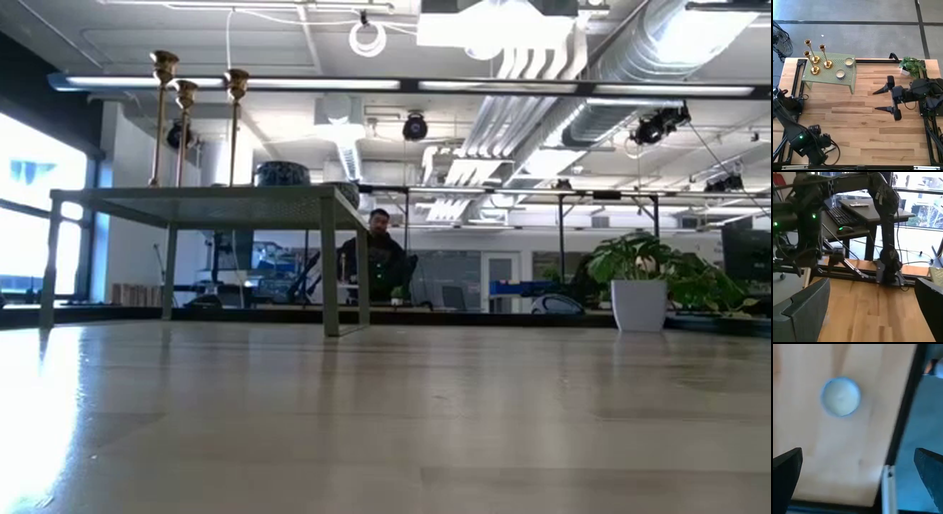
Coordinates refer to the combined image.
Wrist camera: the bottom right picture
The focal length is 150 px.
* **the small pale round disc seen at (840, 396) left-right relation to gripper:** Left.
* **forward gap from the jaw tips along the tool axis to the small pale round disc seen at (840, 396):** 14.4 cm.
